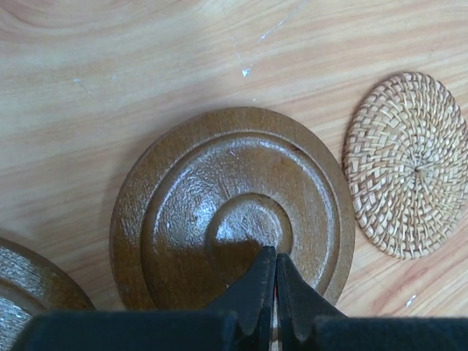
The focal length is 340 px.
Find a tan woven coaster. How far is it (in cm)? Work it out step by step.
Location: (407, 162)
Edge pixels: (407, 73), (407, 258)
Size in the image = 258 − 73 = 185 px
Physical size ≈ 10.5 cm
Depth = focal length × physical size ÷ size in the image = 340 × 10.5 ÷ 185 = 19.3 cm
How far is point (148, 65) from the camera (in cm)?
12.7
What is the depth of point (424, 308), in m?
0.218
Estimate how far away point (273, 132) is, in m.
0.143
